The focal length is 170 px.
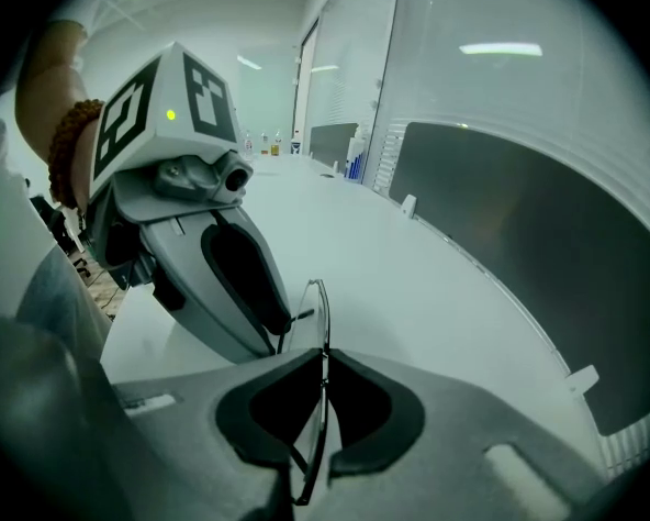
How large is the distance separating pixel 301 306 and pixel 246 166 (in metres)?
0.14

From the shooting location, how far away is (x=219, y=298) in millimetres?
94

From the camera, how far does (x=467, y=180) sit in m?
0.27

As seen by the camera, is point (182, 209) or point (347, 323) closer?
point (182, 209)

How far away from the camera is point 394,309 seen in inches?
7.26

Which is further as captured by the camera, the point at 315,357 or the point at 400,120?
the point at 400,120

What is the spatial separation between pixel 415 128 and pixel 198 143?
525mm

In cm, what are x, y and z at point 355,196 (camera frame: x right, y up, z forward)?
(9.7, 20.8, 51.4)

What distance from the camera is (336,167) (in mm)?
799

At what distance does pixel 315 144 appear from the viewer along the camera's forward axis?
3.480ft

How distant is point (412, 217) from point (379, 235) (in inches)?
7.70

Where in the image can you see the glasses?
(321, 312)

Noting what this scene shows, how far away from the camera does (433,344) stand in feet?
0.49

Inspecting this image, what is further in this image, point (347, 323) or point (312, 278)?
point (312, 278)

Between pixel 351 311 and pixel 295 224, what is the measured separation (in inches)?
8.02

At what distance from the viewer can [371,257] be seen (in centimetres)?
25.8

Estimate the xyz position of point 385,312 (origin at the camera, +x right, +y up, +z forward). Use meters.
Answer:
(0.070, -0.060, 0.179)

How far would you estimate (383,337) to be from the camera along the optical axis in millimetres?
155
